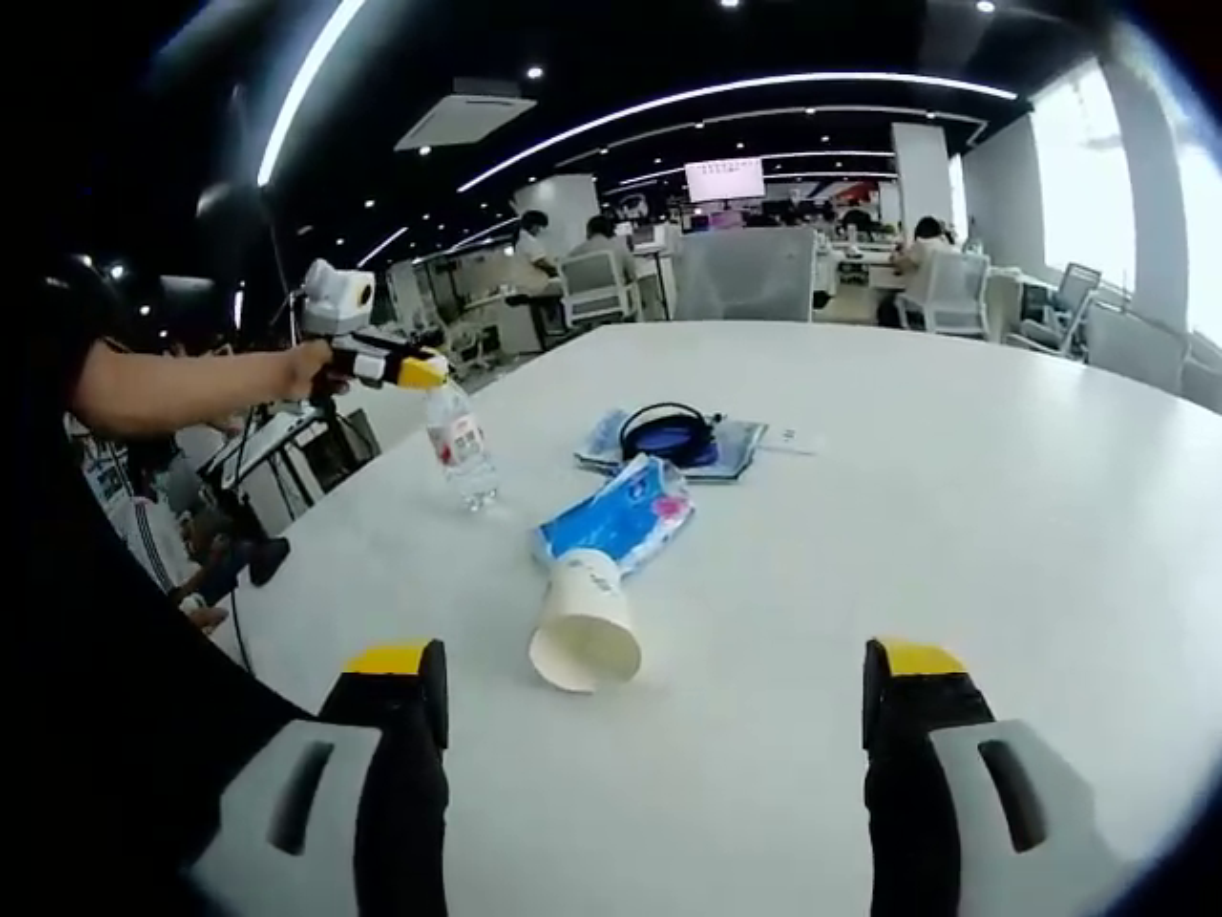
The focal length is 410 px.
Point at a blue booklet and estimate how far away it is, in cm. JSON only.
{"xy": [728, 447], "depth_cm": 45.0}
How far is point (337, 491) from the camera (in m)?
0.60
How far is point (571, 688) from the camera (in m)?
0.24
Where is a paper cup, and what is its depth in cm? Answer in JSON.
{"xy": [585, 625], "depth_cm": 22.2}
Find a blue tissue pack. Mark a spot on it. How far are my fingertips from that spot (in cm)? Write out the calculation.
Where the fingertips would meet: pixel (677, 631), depth ≈ 12.8 cm
Blue tissue pack: pixel (621, 514), depth ≈ 36.3 cm
Forward = object depth - fingertip depth = 36.3 - 12.8 = 23.5 cm
Right of the fingertips ≈ -3.1 cm
Down from the fingertips ≈ -1.2 cm
Straight-line distance = √(forward² + right² + down²) = √(23.5² + (-3.1)² + (-1.2)²) = 23.7 cm
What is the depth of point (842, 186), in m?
4.18
